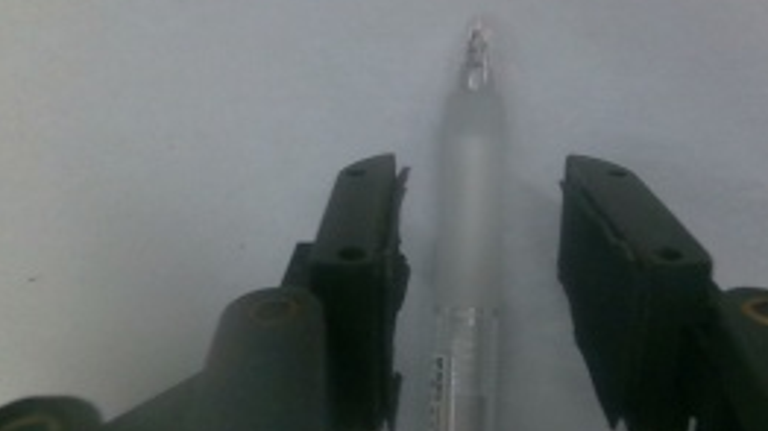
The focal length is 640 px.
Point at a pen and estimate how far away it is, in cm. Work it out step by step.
Location: (470, 256)
Edge pixels: (435, 268), (499, 271)
Size in the image = √((499 − 435)² + (271 − 268)²) = 64 px
Physical size ≈ 1.2 cm
Depth = focal length × physical size ÷ size in the image = 640 × 1.2 ÷ 64 = 12.0 cm
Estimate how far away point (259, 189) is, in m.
0.126
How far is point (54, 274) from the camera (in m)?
0.124
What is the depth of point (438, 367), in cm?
11.8
